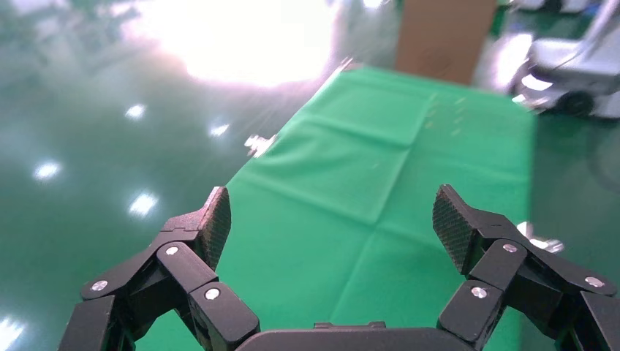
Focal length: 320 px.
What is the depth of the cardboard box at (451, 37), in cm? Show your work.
Real size ≈ 35.3 cm
Edges: (400, 30), (483, 42)
Size in pixels = √((483 − 400)² + (42 − 30)²) = 84 px
Depth = focal length × real size / size in pixels = 320 × 35.3 / 84 = 134.5 cm
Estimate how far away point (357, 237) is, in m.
0.576
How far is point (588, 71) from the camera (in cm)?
158.8
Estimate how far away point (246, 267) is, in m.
0.534
